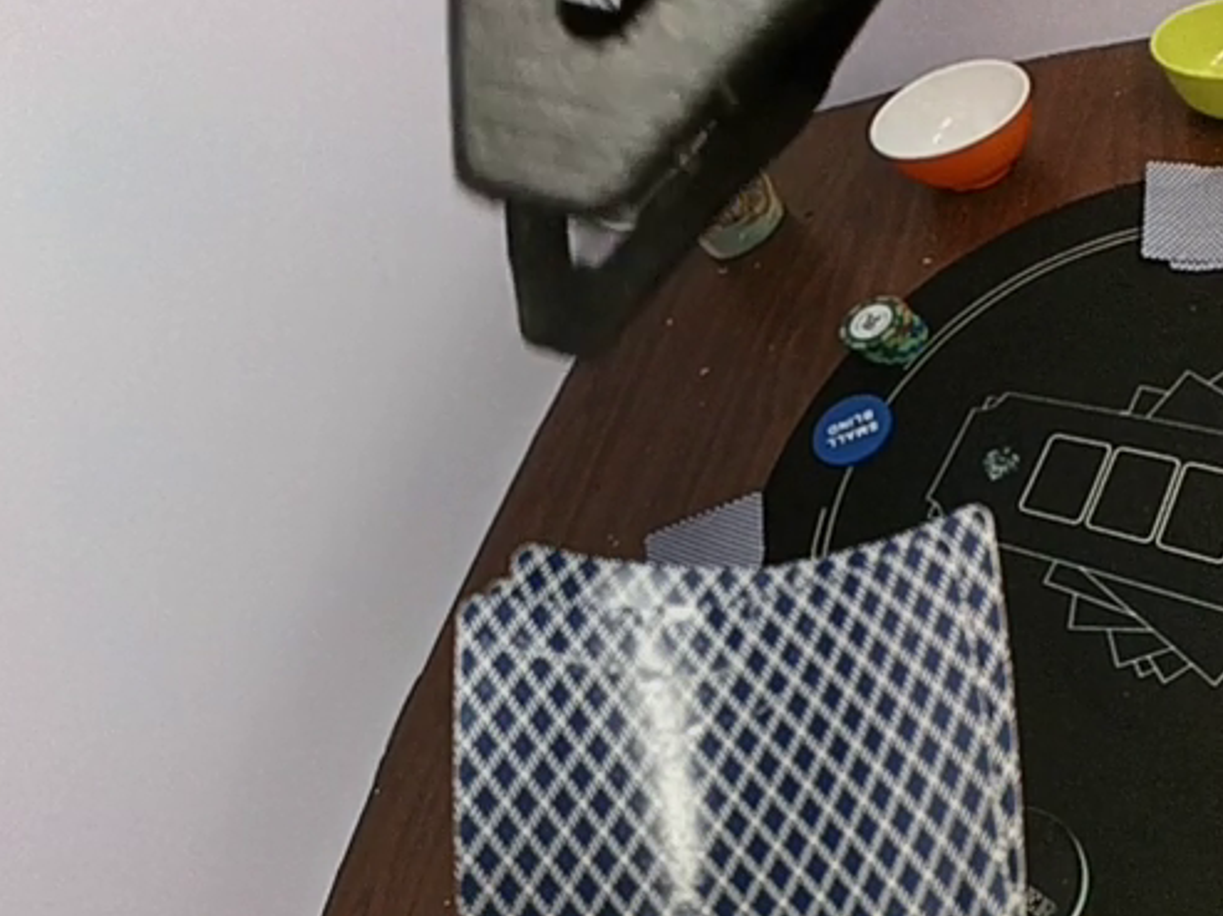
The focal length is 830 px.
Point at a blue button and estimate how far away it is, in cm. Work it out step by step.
Position in the image: (857, 425)
Edge pixels: (814, 449), (889, 411)
Size in the image = sqrt((889 - 814)^2 + (449 - 411)^2) = 84 px
Actual size ≈ 4.8 cm
Distance = focal length * actual size / size in the image = 830 * 4.8 / 84 = 47.4 cm
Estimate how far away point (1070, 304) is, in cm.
42.0
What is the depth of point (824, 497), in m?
0.45
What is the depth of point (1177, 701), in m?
0.29
